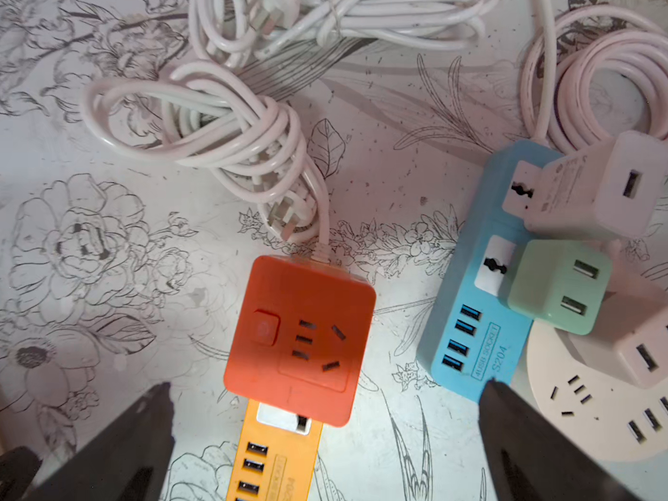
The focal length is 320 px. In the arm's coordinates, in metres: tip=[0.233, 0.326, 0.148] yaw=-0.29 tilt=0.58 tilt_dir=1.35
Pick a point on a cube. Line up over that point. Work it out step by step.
Cube: at (302, 336)
Where the gripper would land: (332, 353)
Gap right in the picture ≈ -0.013 m
Gap up in the picture ≈ 0.006 m
Picture right, in the arm's axes = (cos(yaw), sin(yaw)) = (cos(-0.29), sin(-0.29)) = (0.958, -0.286)
Picture up, in the arm's axes = (-sin(yaw), cos(yaw)) = (0.286, 0.958)
Move = gap right × picture right + gap up × picture up = -0.013 × (0.958, -0.286) + 0.006 × (0.286, 0.958) = (-0.011, 0.009) m
Goal = tip + move = (0.233, 0.326) + (-0.011, 0.009) = (0.222, 0.335) m
Length of the move = √((-0.011)² + 0.009²) = 0.014 m
Lined up before the move (within 0.02 m)? 0.014 < 0.02, so yes
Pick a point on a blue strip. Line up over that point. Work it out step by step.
Blue strip: at (467, 317)
Where the gripper would land: (332, 353)
Gap right in the picture ≈ 0.085 m
Gap up in the picture ≈ 0.006 m
Picture right, in the arm's axes = (cos(yaw), sin(yaw)) = (cos(-0.29), sin(-0.29)) = (0.958, -0.286)
Picture up, in the arm's axes = (-sin(yaw), cos(yaw)) = (0.286, 0.958)
Move = gap right × picture right + gap up × picture up = 0.085 × (0.958, -0.286) + 0.006 × (0.286, 0.958) = (0.083, -0.019) m
Goal = tip + move = (0.233, 0.326) + (0.083, -0.019) = (0.316, 0.307) m
Length of the move = √(0.083² + (-0.019)²) = 0.085 m
Lined up before the move (within 0.02 m)? 0.085 ≥ 0.02, so no
